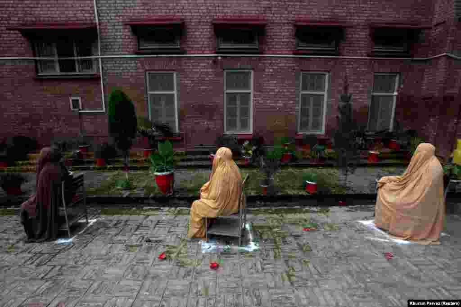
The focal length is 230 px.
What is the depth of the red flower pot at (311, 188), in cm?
618.0
